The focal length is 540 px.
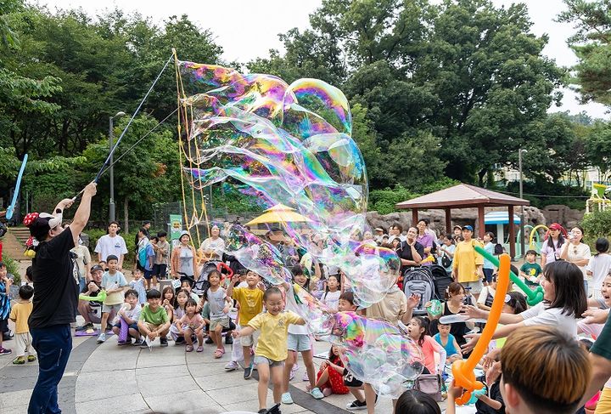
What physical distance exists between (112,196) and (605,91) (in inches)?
846

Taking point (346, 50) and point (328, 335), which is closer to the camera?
point (328, 335)

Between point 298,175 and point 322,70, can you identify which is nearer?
point 298,175

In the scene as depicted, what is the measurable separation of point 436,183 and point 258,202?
3113cm

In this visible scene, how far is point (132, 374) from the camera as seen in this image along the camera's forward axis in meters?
6.81

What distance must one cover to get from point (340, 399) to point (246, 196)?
281cm

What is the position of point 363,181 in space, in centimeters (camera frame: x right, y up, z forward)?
(69, 30, 643)

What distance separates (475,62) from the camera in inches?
1633

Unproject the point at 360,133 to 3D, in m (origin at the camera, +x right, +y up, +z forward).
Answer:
(3.40, 4.59, 33.81)

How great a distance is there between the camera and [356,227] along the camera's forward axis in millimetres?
6129

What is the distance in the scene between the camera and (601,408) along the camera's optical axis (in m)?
2.57

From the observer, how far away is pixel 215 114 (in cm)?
727

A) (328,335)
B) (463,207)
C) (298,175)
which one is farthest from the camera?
(463,207)

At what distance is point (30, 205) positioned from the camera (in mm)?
30172

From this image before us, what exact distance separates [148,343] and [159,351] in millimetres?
223

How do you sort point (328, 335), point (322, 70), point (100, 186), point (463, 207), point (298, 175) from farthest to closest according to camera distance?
point (322, 70) > point (100, 186) > point (463, 207) > point (298, 175) > point (328, 335)

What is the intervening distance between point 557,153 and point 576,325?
41.6 meters

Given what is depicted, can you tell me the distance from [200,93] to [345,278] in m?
3.25

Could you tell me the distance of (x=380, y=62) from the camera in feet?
126

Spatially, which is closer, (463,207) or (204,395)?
(204,395)

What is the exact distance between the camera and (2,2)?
10.8 meters

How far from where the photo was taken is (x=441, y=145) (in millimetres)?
40000

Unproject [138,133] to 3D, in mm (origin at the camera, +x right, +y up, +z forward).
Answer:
(-7777, 3404, 25359)
